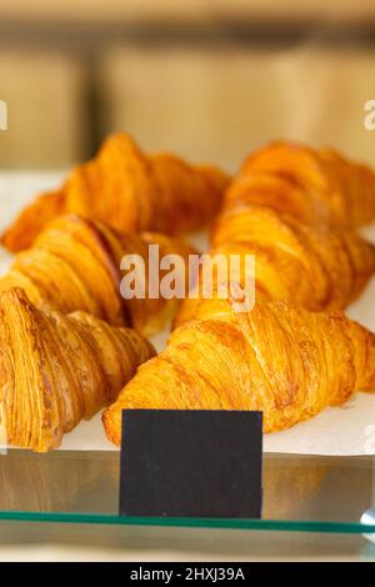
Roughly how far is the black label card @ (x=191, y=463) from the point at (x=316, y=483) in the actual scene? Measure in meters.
0.079
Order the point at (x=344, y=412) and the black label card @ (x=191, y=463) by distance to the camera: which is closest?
black label card @ (x=191, y=463)
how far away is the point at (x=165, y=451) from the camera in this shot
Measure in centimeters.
84.6
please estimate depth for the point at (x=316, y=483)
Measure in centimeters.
87.8
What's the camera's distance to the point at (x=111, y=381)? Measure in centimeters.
98.2
